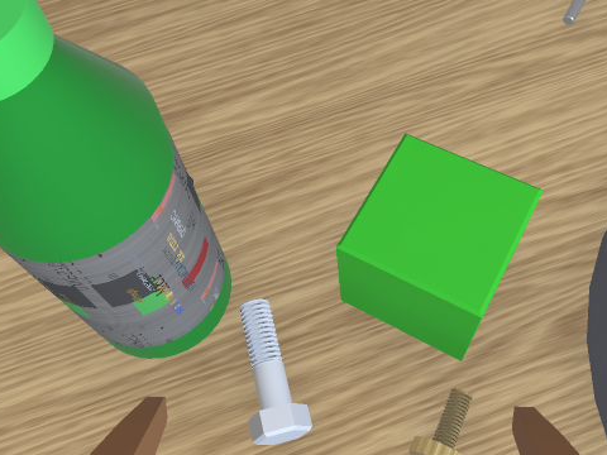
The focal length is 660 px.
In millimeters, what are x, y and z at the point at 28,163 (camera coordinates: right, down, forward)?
(-63, -15, 152)

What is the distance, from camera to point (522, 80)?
0.30 meters

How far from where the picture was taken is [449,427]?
0.23 m

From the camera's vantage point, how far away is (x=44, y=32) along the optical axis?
143 millimetres

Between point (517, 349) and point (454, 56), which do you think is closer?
point (517, 349)

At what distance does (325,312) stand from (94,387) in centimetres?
9.3

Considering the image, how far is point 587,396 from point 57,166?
0.20 m

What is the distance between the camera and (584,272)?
26.0cm

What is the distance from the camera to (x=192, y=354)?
0.846ft

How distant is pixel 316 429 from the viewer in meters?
0.24

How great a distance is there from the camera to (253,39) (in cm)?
32.9

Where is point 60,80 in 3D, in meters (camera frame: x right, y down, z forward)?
(-0.055, -0.033, 0.151)

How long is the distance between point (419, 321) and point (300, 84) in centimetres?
13.5

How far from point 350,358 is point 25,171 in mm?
143

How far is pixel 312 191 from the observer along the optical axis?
287 millimetres
